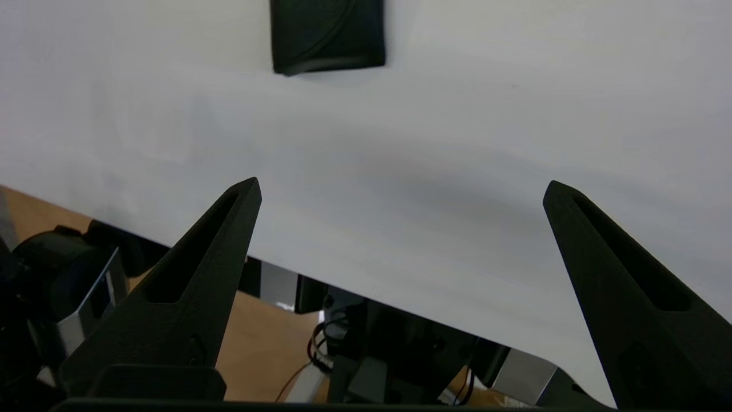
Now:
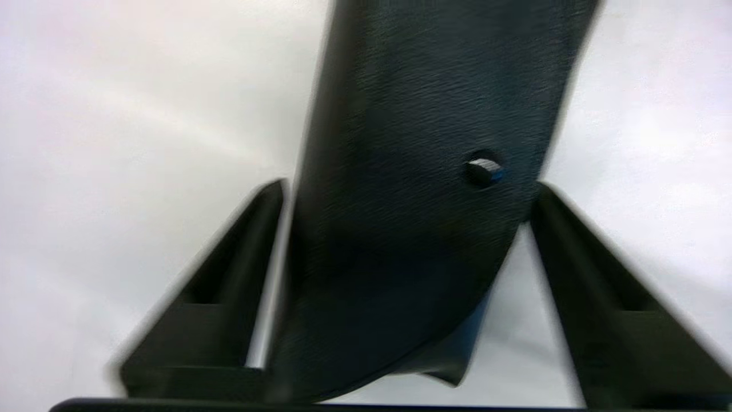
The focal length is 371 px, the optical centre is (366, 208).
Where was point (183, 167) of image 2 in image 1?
[235, 18]
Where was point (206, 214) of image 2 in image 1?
[252, 42]
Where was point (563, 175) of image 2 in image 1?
out of view
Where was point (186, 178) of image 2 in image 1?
[238, 24]
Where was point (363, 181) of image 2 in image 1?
out of view
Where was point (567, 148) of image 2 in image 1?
out of view
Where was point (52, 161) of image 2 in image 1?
[172, 36]
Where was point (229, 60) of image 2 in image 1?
out of view
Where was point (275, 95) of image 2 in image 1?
out of view
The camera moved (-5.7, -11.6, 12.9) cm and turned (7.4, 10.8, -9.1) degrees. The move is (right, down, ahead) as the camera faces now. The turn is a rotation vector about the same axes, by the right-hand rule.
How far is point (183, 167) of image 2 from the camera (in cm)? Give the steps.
Match in image 1: (235, 18)
Lens distortion: small
With the camera's turn undone = (235, 18) rotated by (-7.4, -10.8, 9.1) degrees = (191, 39)
Shift in y = 39 − 167 = -128 px
Pixels from centre = 39 − 208 = -169 px
Depth = (focal length × move down − pixels from centre × move ahead) / shift = (371 × (-11.6) − (-169) × 12.9) / (-128) = (-4303.6 − (-2180.1)) / (-128) = -2123.5 / (-128) = 16.6 cm
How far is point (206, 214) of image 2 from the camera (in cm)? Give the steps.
Match in image 1: (252, 42)
Lens distortion: small
With the camera's turn undone = (252, 42) rotated by (-7.4, -10.8, 9.1) degrees = (204, 66)
Shift in y = 66 − 214 = -148 px
Pixels from centre = 66 − 208 = -142 px
Depth = (focal length × move down − pixels from centre × move ahead) / shift = (371 × (-11.6) − (-142) × 12.9) / (-148) = (-4303.6 − (-1831.8)) / (-148) = -2471.8 / (-148) = 16.7 cm
